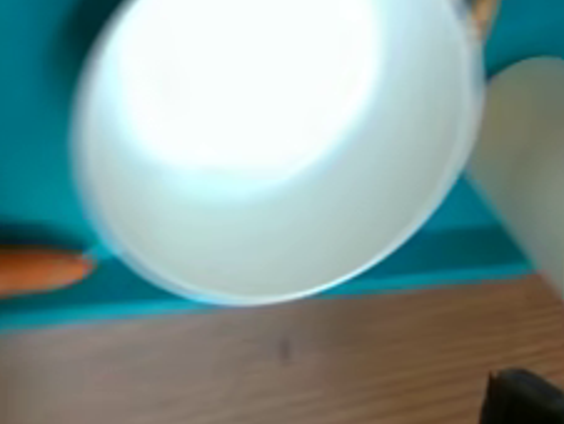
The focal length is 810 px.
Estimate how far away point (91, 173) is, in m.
0.225
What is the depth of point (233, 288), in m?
0.254
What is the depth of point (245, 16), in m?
0.259
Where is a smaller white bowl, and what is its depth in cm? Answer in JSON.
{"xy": [280, 98], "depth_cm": 27.6}
